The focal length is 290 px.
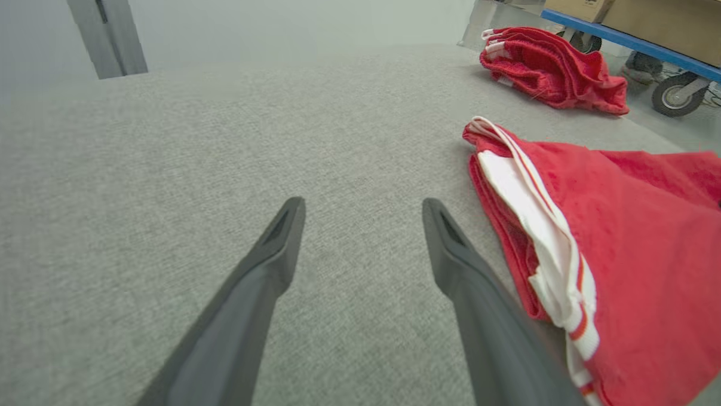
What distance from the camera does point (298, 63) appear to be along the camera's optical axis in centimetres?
29.4

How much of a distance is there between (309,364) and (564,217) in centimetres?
14.1

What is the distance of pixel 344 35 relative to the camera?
679 millimetres

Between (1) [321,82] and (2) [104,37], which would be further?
(2) [104,37]

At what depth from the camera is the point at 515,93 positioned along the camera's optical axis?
0.338m

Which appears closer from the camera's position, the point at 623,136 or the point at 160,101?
the point at 160,101

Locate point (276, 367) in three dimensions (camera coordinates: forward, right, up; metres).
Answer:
(0.103, -0.029, -0.058)

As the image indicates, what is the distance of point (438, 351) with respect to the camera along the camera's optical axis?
12.0 cm

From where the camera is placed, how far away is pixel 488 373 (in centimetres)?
6.2

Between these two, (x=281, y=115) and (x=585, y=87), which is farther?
(x=585, y=87)

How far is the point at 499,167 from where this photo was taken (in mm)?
179

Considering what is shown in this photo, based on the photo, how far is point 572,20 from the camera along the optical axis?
4.050 feet

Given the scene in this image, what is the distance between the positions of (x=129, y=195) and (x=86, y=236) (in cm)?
2.7

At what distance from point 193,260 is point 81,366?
4.9cm

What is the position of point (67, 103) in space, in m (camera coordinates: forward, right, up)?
(0.187, -0.204, 0.069)

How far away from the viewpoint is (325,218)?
0.497 ft

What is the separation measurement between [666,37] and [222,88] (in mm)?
1559

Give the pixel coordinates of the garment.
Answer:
(641,243)
